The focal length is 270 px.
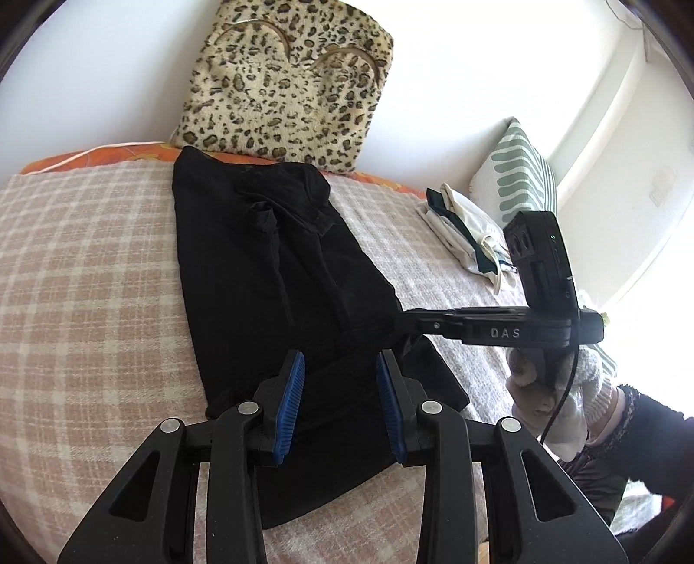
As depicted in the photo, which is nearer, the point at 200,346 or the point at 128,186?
the point at 200,346

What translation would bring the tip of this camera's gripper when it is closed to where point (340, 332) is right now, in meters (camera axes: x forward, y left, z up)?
(0.093, 0.001, -0.003)

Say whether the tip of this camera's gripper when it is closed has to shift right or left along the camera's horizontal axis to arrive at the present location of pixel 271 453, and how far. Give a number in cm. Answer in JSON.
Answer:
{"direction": "left", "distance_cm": 2.0}

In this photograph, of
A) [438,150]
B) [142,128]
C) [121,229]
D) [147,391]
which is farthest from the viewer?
[438,150]

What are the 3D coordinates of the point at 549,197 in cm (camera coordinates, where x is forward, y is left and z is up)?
(88.1, -93.1, 40.7)

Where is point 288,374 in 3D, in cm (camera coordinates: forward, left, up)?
(10.0, 2.1, -3.4)

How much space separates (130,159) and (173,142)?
8.9 centimetres

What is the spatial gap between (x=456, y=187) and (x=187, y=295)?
36.84 inches

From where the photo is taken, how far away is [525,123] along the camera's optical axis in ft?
2.31

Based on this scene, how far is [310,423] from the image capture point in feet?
0.54

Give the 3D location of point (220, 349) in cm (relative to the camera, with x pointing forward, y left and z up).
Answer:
(17.2, 8.6, -4.4)

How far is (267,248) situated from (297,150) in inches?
11.32

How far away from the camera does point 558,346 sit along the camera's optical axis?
0.14 m

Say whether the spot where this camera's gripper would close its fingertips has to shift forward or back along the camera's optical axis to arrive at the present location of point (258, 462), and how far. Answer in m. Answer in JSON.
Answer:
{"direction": "back", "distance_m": 0.067}

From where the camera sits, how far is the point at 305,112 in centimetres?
41.4

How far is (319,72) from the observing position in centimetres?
37.5

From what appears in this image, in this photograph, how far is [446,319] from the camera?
192 millimetres

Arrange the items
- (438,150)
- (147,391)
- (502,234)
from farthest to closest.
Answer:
(438,150) → (502,234) → (147,391)

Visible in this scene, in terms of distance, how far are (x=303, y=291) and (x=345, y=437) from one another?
0.13 m

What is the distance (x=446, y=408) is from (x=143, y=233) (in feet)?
0.94

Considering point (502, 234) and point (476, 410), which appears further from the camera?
point (502, 234)

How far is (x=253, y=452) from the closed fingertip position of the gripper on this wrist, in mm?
73

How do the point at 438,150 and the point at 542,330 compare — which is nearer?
the point at 542,330

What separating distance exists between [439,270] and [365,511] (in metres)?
0.35

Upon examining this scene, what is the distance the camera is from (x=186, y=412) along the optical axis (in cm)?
13.9

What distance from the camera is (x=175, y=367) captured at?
155 millimetres

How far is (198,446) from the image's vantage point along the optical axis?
6.2 centimetres
